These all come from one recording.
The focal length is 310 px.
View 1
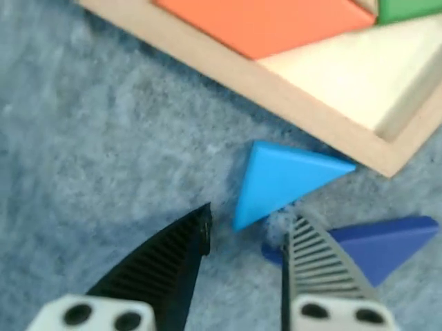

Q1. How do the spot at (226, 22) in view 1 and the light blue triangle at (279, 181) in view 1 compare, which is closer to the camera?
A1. The spot at (226, 22) in view 1

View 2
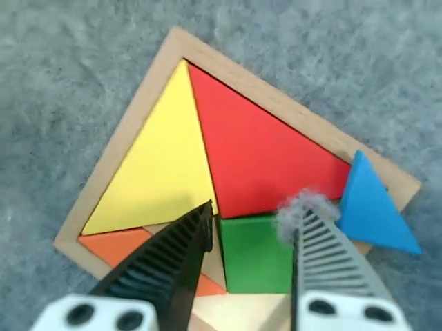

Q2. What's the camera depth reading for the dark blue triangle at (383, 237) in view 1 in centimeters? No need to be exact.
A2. Approximately 11 cm

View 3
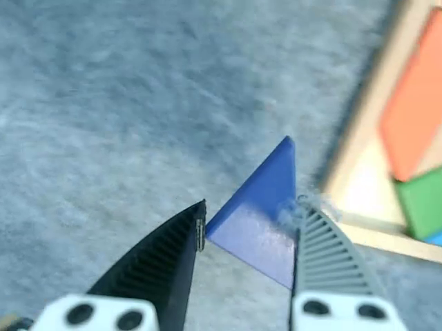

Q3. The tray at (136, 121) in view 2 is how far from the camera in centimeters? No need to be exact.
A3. Approximately 14 cm

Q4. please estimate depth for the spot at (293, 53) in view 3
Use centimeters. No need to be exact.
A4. Approximately 14 cm

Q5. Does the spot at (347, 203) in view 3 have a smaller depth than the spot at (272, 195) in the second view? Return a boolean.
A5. False

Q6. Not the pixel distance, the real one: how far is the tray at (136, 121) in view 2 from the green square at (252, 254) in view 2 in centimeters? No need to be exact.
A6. Approximately 8 cm

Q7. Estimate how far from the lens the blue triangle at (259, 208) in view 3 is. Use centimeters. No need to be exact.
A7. Approximately 12 cm

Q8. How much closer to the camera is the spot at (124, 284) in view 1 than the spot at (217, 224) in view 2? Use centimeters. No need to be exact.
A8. 6 cm

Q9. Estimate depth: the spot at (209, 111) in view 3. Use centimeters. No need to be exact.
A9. Approximately 15 cm

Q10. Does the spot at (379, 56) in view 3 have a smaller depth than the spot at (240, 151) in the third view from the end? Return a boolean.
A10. False

